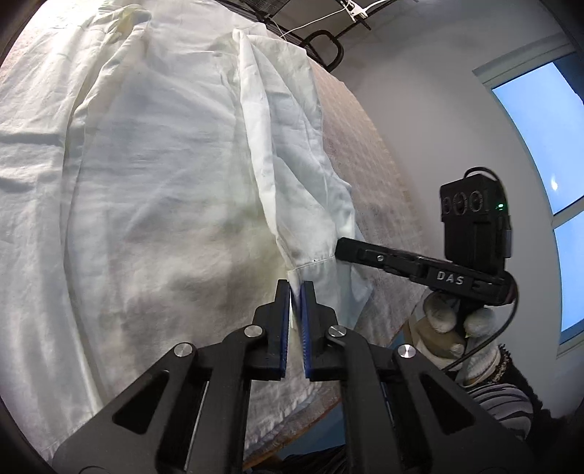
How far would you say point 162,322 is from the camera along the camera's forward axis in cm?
8.7

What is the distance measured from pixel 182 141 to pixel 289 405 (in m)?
0.18

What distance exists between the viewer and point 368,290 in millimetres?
217

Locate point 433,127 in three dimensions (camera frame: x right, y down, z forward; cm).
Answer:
(73.0, -55.9, 91.3)

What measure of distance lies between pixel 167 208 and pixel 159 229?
0.045 ft

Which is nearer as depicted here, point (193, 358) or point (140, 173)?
point (193, 358)

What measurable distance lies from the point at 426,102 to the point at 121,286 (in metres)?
1.38

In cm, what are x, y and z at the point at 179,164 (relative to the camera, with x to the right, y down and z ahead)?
(-7.1, -4.3, 12.2)

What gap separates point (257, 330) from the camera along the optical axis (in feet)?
0.26

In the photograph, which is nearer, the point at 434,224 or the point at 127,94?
the point at 127,94

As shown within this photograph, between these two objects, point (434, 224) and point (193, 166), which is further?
point (434, 224)

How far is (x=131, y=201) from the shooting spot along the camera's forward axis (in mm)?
95

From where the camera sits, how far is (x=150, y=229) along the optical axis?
0.326 feet

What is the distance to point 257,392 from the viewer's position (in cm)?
10.5

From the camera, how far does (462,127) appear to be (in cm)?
78.5

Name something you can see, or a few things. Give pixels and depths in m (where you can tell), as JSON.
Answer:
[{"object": "window", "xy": [548, 157]}, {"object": "white shirt", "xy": [175, 174], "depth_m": 0.119}, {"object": "pinkish checked tablecloth", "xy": [368, 138], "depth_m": 0.495}]

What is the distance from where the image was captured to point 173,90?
0.13 meters

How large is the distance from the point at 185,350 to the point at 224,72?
0.24 m
